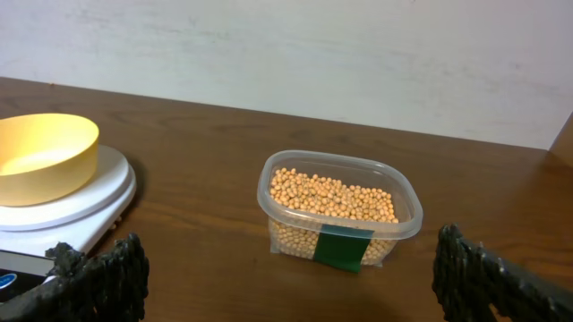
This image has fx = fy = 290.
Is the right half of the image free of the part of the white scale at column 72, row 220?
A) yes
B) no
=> A
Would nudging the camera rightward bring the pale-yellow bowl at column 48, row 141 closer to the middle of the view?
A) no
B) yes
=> A
